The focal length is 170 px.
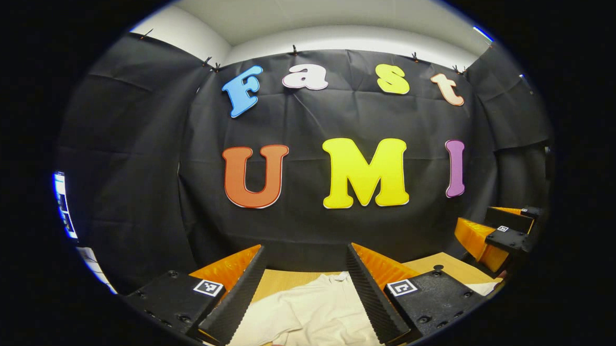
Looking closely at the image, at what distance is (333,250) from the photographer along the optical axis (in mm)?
581

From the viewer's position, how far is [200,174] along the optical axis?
660 millimetres

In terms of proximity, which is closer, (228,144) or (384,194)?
(384,194)

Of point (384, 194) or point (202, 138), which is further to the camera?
point (202, 138)

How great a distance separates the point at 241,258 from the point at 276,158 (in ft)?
1.922

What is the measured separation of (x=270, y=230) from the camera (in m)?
0.627

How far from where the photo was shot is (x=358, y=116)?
2.090ft

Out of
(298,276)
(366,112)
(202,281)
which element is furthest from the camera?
(366,112)

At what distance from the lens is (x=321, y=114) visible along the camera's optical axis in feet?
2.185

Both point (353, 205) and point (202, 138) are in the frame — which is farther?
point (202, 138)

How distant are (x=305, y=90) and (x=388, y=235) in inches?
31.13

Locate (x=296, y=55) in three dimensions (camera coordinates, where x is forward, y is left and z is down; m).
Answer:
(0.722, 0.066, -0.755)

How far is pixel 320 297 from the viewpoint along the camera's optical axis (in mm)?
384

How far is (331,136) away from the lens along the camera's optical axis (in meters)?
0.643

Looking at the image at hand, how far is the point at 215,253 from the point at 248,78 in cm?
103.4

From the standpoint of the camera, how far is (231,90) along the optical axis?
0.718 metres

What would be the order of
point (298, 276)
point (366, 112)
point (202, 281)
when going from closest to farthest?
point (202, 281)
point (298, 276)
point (366, 112)

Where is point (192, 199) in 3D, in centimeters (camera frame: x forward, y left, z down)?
(64.8, 54.7, 13.7)

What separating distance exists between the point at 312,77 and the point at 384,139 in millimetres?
483

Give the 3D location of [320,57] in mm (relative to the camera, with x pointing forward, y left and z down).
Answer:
(714, -68, -720)

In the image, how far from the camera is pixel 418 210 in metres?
0.545

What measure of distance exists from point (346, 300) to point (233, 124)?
0.914 meters

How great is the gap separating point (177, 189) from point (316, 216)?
2.210 feet
